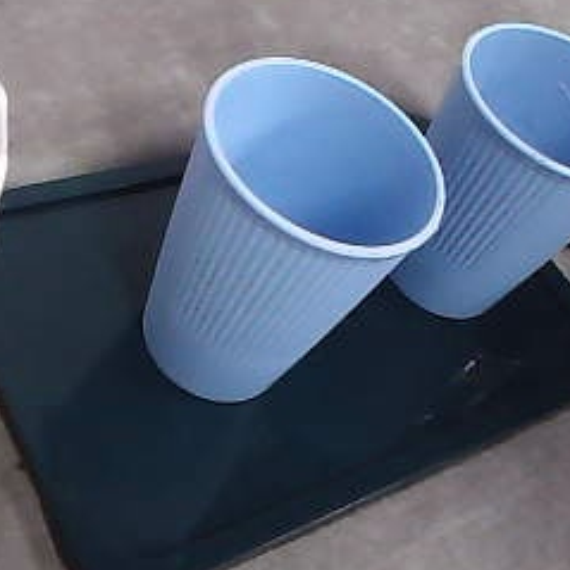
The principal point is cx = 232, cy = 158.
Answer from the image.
Prompt: Suppose the camera sits at the origin with axes x right, y up, z backward. Where, in cm, is the blue cup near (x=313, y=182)?
Response: 2.9, -0.8, -39.2

